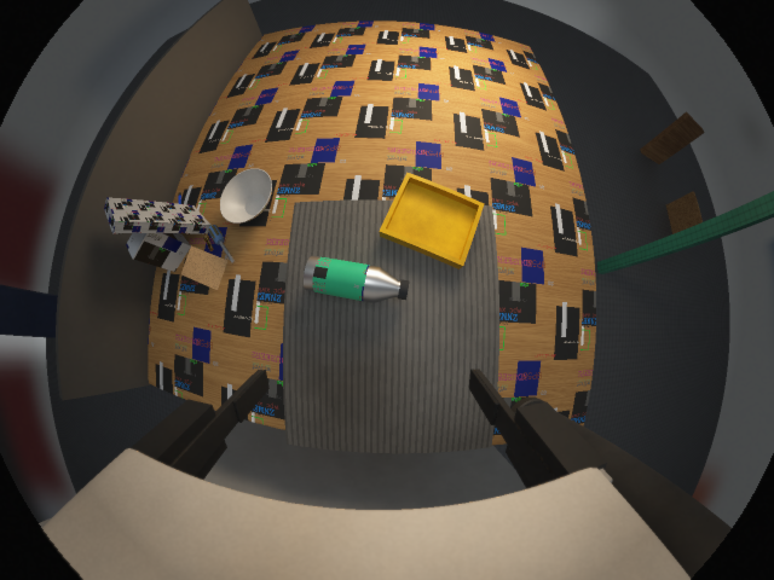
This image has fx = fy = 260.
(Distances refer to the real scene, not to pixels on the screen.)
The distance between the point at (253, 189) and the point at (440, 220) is 36.8 cm.
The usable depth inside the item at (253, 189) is 4.4 cm.
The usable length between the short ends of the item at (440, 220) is 13.1 cm.
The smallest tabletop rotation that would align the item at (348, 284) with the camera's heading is 76°.
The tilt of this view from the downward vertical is 8°.
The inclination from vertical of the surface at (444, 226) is 90°.
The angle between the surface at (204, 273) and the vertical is 74°.
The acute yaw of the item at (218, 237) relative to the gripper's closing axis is 48°.
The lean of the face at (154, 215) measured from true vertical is 20°.
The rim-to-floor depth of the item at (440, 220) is 1.8 cm.
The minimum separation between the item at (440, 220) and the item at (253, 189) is 20.4 cm.
